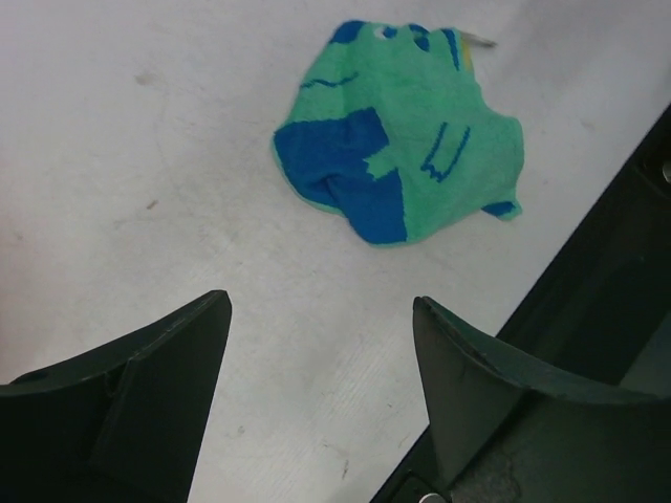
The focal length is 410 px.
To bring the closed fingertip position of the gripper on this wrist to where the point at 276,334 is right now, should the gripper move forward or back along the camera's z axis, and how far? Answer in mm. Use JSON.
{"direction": "forward", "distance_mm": 249}

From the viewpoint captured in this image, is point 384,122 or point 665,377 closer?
point 384,122

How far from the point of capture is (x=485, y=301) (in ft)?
1.395

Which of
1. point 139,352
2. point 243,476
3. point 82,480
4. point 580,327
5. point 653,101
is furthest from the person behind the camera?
point 653,101

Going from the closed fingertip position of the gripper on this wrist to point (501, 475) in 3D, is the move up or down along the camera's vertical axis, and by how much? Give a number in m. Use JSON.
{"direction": "down", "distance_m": 0.021}

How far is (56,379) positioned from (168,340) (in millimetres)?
27

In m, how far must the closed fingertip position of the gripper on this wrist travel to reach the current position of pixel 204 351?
0.044

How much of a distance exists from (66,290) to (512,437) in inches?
16.59

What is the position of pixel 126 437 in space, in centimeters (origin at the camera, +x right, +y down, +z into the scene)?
(-3.9, 3.4, 7.7)

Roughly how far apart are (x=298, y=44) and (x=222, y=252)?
9.17 inches

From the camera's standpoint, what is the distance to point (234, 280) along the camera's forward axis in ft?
1.311

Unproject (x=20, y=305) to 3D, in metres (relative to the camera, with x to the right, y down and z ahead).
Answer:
(-0.289, 0.045, 0.376)

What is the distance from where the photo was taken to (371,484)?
0.393 metres

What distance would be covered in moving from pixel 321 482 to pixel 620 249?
399 millimetres

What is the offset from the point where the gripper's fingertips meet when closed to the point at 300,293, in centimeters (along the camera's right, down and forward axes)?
(-2.7, 2.0, 25.6)

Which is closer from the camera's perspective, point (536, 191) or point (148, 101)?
point (148, 101)

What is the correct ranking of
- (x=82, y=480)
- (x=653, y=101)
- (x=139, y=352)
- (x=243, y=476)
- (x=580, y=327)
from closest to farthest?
1. (x=82, y=480)
2. (x=139, y=352)
3. (x=243, y=476)
4. (x=580, y=327)
5. (x=653, y=101)

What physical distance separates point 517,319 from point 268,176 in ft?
0.967

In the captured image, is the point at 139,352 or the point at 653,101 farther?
the point at 653,101

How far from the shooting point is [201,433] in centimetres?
11.9

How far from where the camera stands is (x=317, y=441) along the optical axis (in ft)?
1.285

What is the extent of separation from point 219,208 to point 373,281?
0.555 feet

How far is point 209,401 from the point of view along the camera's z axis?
12.5cm

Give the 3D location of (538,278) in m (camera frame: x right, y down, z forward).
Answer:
(0.217, 0.023, 0.434)

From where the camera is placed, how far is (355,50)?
41.0 cm

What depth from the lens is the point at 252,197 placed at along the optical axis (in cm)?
41.0

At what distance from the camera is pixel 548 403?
0.184 feet
